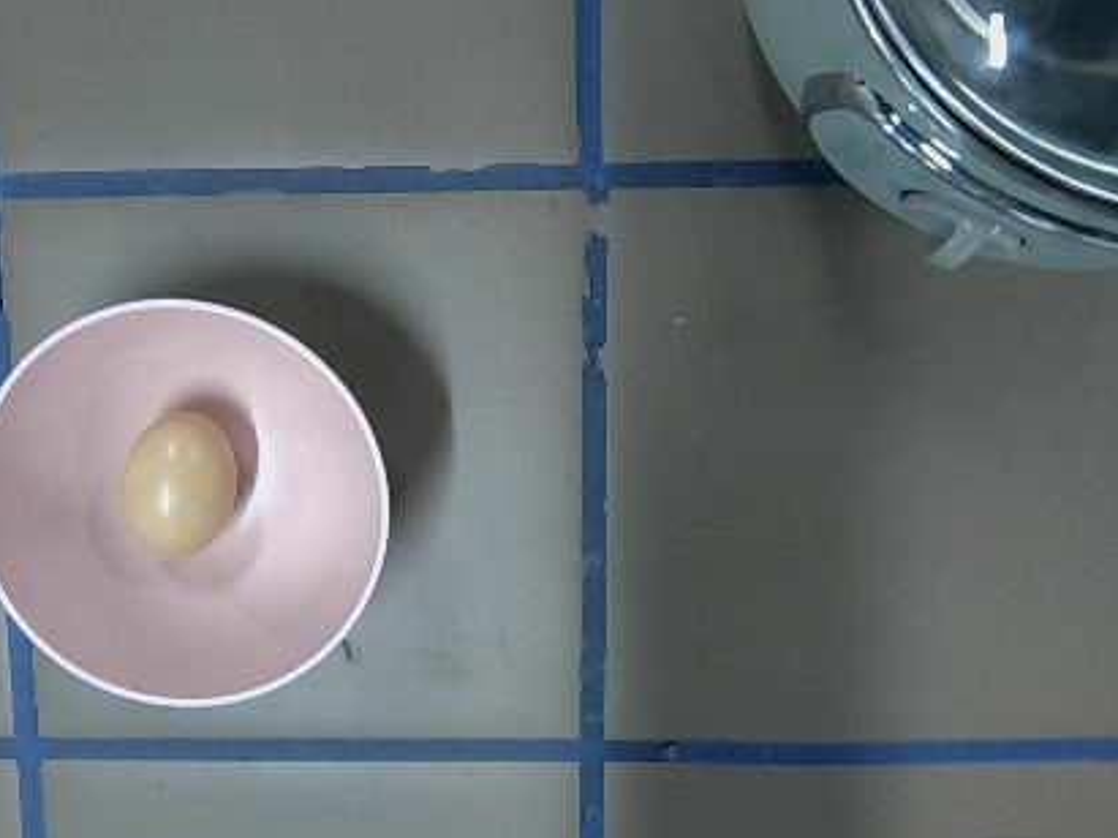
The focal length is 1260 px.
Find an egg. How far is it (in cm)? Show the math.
Pixel: (180, 477)
Opposite edges: (179, 412), (179, 559)
Size in pixels = 559 − 412 = 147 px
Actual size ≈ 5.6 cm
Distance = focal length × actual size ÷ size in pixels = 1260 × 5.6 ÷ 147 = 48.0 cm
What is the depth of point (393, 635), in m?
0.524
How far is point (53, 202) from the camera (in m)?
0.499
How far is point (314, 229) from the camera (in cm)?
49.7
